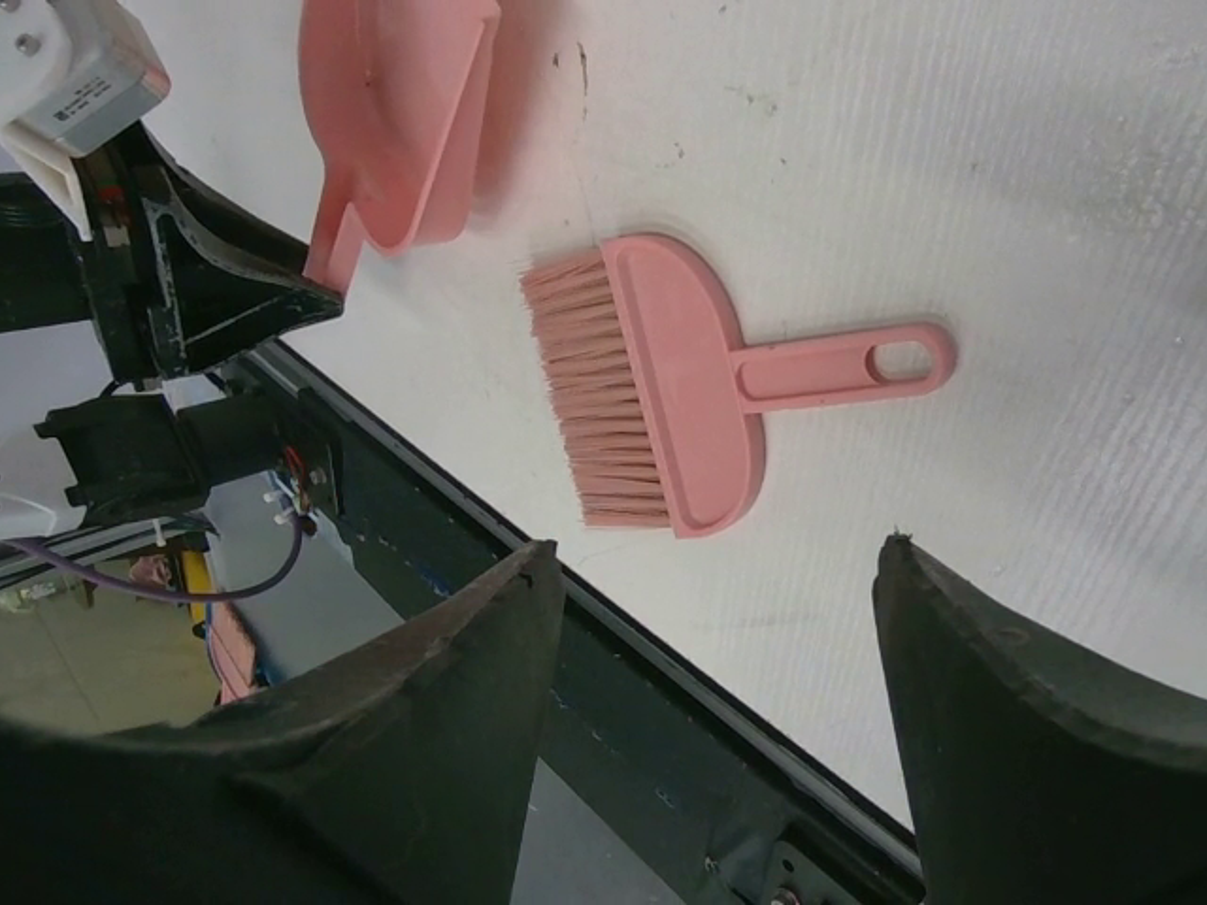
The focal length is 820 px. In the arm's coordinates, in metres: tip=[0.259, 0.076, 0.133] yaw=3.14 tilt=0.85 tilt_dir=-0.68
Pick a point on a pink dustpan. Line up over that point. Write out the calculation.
Pink dustpan: at (393, 55)
Where the gripper would land: (996, 402)
Offset right in the picture ~ -0.298 m
Offset up in the picture ~ 0.105 m
Picture right, in the arm's axes = (cos(yaw), sin(yaw)) = (cos(3.14), sin(3.14)) = (-1.000, 0.002)
Picture up, in the arm's axes = (-sin(yaw), cos(yaw)) = (-0.002, -1.000)
Move = offset right * picture right + offset up * picture up = -0.298 * (-1.000, 0.002) + 0.105 * (-0.002, -1.000) = (0.298, -0.106) m
New position = tip + move = (0.259, 0.076) + (0.298, -0.106) = (0.557, -0.030) m
Distance to move = sqrt(0.298**2 + (-0.106)**2) = 0.316 m
Lined up already (within 0.02 m)? 0.316 >= 0.02, so no
